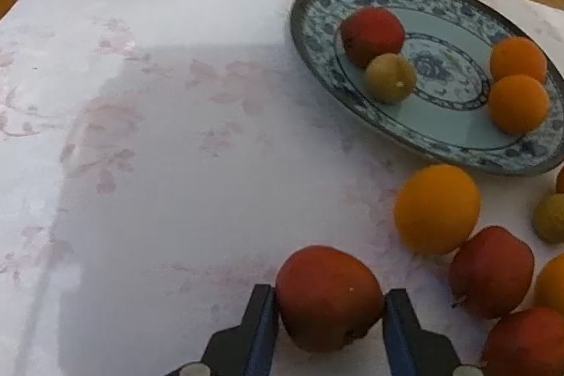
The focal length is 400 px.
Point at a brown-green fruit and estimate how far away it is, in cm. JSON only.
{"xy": [557, 218], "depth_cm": 16.0}
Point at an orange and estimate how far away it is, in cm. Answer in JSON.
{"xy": [440, 200], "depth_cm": 13.7}
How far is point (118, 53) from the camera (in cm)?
18.4
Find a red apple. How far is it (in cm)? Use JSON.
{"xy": [374, 31], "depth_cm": 18.5}
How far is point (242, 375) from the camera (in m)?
0.079
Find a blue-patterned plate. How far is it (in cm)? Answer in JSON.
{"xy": [450, 31], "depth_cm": 24.7}
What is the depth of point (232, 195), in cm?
15.2
